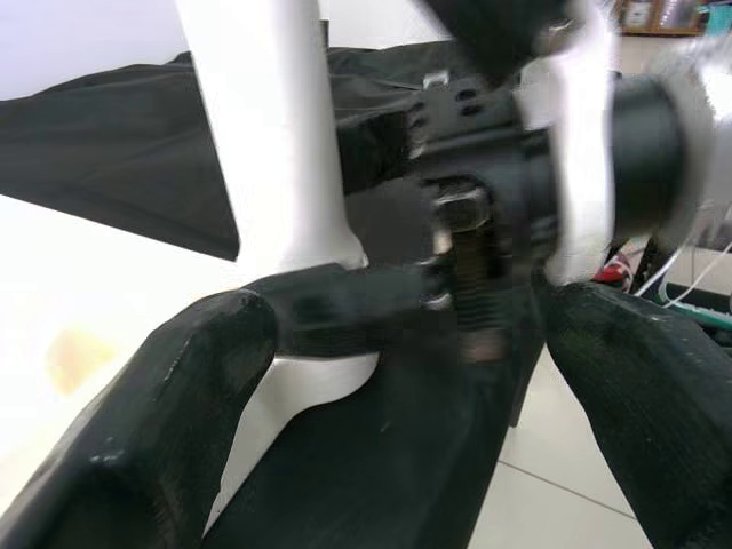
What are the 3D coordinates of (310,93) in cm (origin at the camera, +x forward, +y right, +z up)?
(14.0, -1.7, 5.3)

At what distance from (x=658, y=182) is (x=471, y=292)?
48 mm

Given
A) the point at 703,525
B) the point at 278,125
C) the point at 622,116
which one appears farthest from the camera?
the point at 278,125

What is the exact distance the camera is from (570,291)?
91 millimetres

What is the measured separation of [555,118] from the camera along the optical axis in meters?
0.099

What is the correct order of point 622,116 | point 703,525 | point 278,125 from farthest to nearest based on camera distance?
point 278,125 > point 622,116 > point 703,525

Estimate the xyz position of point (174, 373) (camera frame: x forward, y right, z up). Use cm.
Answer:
(6.4, -2.7, -1.4)

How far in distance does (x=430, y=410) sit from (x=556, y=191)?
112mm

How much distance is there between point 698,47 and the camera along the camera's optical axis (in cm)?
9.8

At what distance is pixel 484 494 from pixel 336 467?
55mm

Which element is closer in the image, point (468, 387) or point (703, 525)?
point (703, 525)

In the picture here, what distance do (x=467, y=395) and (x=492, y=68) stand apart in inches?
5.08

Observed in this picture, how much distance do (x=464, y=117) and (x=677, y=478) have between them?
0.267ft

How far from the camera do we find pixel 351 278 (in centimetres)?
12.2

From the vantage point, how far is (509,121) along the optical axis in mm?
104

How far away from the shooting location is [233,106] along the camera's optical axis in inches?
5.51

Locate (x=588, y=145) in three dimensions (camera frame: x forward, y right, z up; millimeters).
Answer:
(98, 46, 26)

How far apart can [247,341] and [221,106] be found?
0.088 meters

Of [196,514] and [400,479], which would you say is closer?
[196,514]

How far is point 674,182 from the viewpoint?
104 mm

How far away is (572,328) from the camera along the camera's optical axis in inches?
3.38

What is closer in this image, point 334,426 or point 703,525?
point 703,525

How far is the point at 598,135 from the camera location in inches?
3.86
